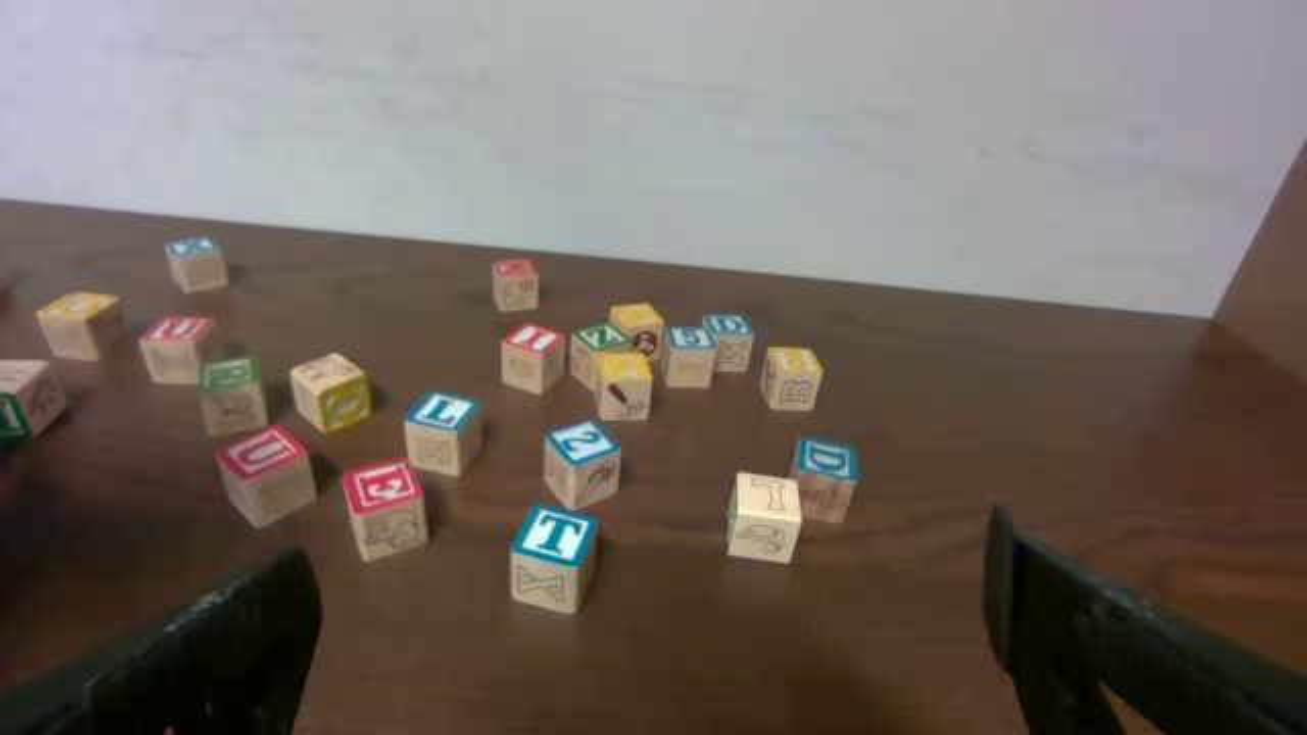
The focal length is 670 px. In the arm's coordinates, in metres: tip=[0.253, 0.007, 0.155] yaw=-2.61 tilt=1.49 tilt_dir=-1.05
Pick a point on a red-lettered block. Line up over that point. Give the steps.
Red-lettered block: pixel (266, 468)
Where the gripper would land: below the image
Error right in the image ≈ -0.165 m
Error up in the image ≈ 0.170 m
Image right, in the arm's axes = (cos(yaw), sin(yaw)) = (cos(-2.61), sin(-2.61)) = (-0.862, -0.507)
Image up, in the arm's axes = (-sin(yaw), cos(yaw)) = (0.507, -0.862)
Move = error right · image right + error up · image up = -0.165 · (-0.862, -0.507) + 0.170 · (0.507, -0.862) = (0.228, -0.063) m
Goal = tip + move = (0.253, 0.007) + (0.228, -0.063) = (0.481, -0.056) m
Distance to move = √(0.228² + (-0.063)²) = 0.237 m
Lined up before moving (within 0.02 m)? 0.237 ≥ 0.02, so no
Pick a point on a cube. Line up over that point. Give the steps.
Cube: pixel (552, 560)
Where the gripper would land: below the image
Error right in the image ≈ -0.030 m
Error up in the image ≈ 0.132 m
Image right, in the arm's axes = (cos(yaw), sin(yaw)) = (cos(-2.61), sin(-2.61)) = (-0.862, -0.507)
Image up, in the arm's axes = (-sin(yaw), cos(yaw)) = (0.507, -0.862)
Move = error right · image right + error up · image up = -0.030 · (-0.862, -0.507) + 0.132 · (0.507, -0.862) = (0.093, -0.099) m
Goal = tip + move = (0.253, 0.007) + (0.093, -0.099) = (0.346, -0.092) m
Distance to move = √(0.093² + (-0.099)²) = 0.136 m
Lined up before moving (within 0.02 m)? 0.136 ≥ 0.02, so no
